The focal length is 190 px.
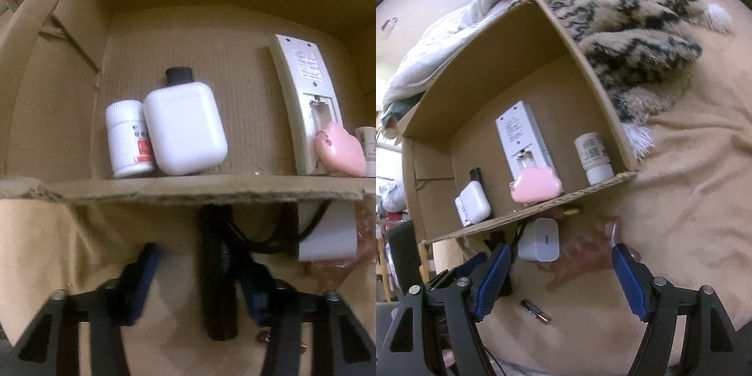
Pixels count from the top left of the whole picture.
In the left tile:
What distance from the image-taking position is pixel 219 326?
3.67 inches

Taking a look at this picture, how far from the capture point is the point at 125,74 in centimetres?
13.0

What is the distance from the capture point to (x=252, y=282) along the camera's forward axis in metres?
0.08

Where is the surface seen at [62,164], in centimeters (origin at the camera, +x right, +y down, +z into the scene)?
(-7.3, -1.4, 9.4)

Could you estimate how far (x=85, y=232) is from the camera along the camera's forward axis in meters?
0.12

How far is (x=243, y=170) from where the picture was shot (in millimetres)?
128

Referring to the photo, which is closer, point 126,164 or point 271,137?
point 126,164

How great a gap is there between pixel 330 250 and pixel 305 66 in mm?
137

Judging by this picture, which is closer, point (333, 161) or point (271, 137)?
point (333, 161)

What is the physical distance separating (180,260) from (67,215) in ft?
0.29

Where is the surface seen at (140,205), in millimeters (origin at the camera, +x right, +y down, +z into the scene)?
(-30, 11, 120)

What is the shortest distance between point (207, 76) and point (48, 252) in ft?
0.60

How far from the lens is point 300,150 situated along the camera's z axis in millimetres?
120

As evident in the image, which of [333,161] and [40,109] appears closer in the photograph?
[40,109]

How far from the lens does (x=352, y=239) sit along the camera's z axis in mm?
84

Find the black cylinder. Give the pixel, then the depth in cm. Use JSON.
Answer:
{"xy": [218, 284], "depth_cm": 10.2}

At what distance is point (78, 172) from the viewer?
0.11 meters

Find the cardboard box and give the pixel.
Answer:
(166, 189)

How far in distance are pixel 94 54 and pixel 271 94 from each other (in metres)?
0.15
